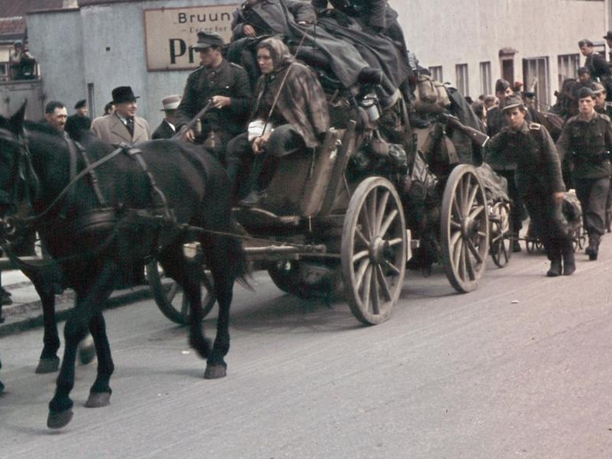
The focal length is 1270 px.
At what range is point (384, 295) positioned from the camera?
1053 centimetres

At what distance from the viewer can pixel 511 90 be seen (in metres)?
20.3

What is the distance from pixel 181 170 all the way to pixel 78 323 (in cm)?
144

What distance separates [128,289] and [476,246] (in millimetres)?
3572

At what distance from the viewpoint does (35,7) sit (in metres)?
75.9

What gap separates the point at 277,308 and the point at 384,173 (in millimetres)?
1596

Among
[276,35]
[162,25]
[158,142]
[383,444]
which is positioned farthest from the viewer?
[162,25]

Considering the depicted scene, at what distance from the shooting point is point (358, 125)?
10.2 meters

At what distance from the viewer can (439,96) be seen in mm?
11652

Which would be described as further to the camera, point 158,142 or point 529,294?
point 529,294

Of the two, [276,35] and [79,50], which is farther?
[79,50]

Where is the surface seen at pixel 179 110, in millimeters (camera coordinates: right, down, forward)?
(-986, -932, 9918)

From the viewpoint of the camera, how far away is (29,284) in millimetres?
13359

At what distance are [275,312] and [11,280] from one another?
3928 mm

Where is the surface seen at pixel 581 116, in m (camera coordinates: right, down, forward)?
(2.92, -1.20, 13.34)

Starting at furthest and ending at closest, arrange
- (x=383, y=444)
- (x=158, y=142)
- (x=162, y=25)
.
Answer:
1. (x=162, y=25)
2. (x=158, y=142)
3. (x=383, y=444)

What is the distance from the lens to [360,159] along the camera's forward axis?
1040 cm

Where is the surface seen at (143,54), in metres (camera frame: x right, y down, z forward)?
(-3.42, -3.68, 26.71)

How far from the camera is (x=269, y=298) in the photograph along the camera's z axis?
11981mm

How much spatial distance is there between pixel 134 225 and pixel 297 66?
2321 millimetres

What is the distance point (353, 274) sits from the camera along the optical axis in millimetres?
9654

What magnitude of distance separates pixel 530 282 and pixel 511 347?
314 cm

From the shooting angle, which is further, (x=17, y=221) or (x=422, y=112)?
(x=422, y=112)
